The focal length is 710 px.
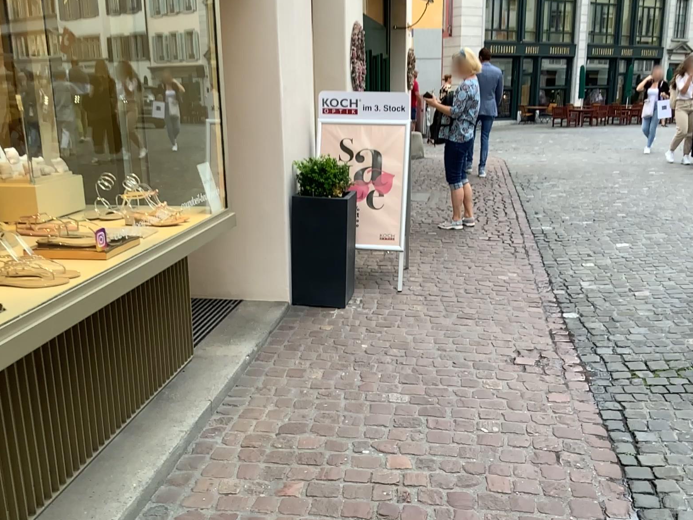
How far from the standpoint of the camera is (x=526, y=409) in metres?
3.11

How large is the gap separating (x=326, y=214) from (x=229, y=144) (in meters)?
0.72

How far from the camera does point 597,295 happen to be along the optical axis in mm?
4711

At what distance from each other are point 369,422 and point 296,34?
2579mm

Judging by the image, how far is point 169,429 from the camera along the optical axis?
109 inches

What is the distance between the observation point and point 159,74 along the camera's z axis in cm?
433

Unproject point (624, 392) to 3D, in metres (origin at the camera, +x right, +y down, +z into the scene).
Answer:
(1.30, 0.62, 3.27)

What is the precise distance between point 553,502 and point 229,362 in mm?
1703

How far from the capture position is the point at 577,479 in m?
2.56

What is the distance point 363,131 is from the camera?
4959 millimetres

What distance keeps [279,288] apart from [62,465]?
2.22 m

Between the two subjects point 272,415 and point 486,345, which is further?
point 486,345

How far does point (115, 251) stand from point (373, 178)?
9.04 ft

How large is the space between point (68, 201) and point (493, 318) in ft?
8.20

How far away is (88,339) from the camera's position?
250 centimetres

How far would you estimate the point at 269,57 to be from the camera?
13.5ft

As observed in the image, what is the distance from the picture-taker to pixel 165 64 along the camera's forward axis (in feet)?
14.1

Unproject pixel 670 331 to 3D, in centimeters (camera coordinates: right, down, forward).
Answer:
(185, 41, 399)

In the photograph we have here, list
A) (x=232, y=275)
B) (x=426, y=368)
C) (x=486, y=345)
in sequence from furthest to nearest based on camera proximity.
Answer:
(x=232, y=275)
(x=486, y=345)
(x=426, y=368)

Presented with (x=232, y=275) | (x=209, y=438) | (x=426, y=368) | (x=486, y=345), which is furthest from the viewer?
(x=232, y=275)

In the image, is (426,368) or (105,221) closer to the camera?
(105,221)

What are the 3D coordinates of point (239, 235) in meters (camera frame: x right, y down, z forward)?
(-0.67, -0.15, 4.43)

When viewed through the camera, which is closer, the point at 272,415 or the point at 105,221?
the point at 105,221
